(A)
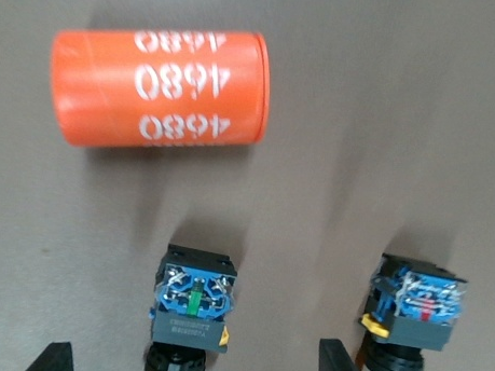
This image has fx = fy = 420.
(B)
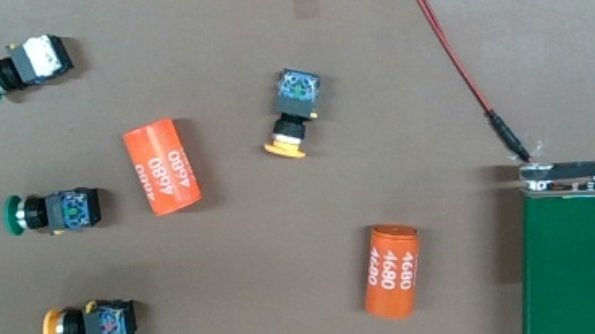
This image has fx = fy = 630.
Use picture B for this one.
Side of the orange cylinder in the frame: right.
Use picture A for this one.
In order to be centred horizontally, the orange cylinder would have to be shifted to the right.
